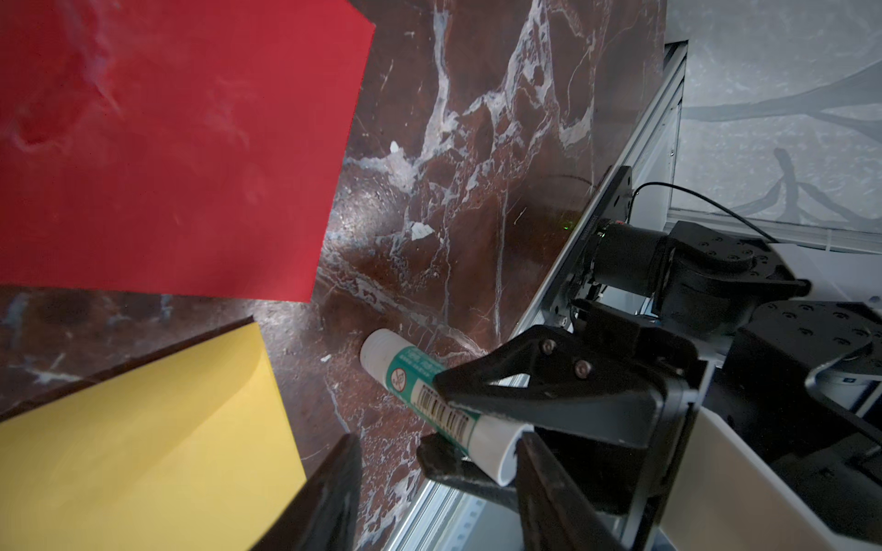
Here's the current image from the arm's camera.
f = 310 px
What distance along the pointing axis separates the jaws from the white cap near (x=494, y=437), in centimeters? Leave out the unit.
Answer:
1.1
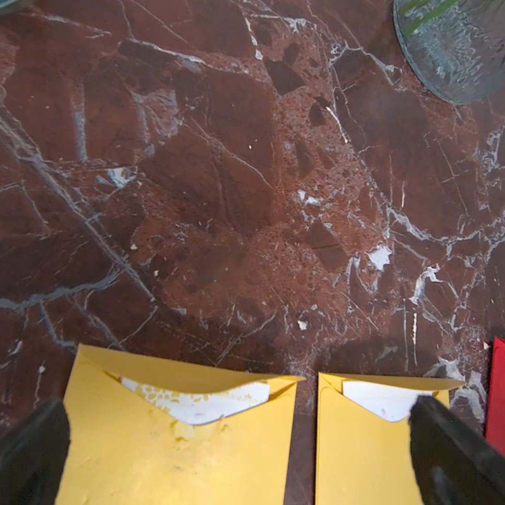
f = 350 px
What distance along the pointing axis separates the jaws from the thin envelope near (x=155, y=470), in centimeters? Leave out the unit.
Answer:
2.3
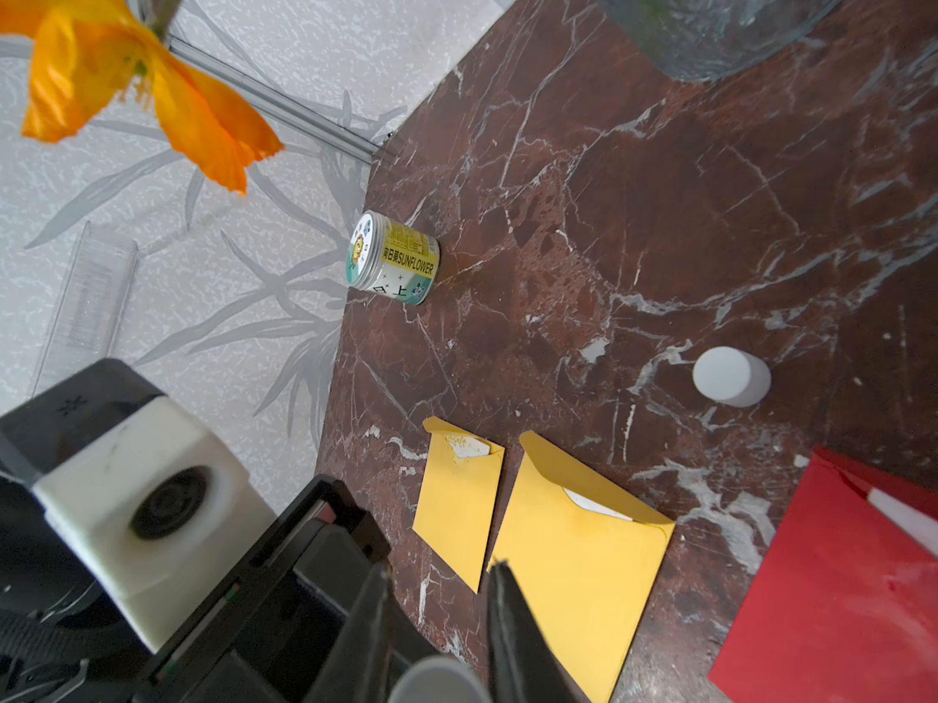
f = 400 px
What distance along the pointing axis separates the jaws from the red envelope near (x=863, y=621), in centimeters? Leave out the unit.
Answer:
2.7
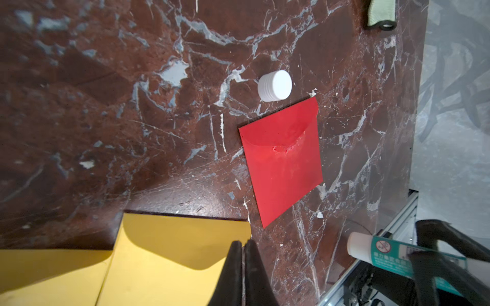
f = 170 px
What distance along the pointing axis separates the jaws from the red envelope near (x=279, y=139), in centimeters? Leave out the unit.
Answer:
10.2
